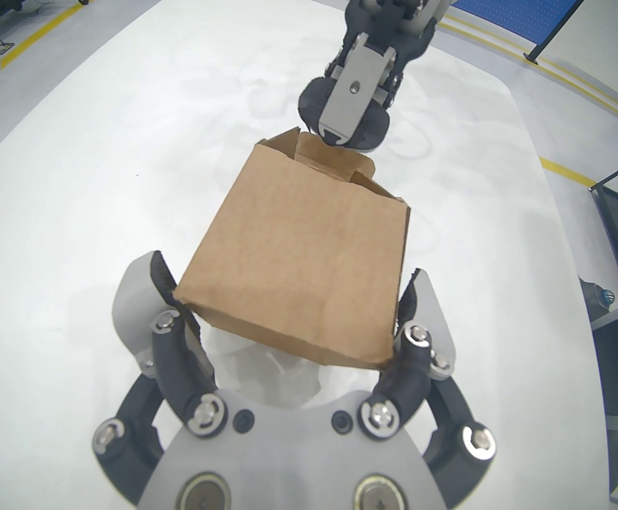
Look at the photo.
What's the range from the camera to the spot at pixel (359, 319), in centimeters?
about 8.6 cm

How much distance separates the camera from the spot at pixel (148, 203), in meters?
about 0.174 m

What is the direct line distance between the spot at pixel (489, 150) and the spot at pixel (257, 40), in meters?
about 0.340 m

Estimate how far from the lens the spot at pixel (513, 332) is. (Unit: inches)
about 7.4 in

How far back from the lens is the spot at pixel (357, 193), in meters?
about 0.107 m

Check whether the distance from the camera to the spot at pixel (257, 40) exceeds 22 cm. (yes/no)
yes

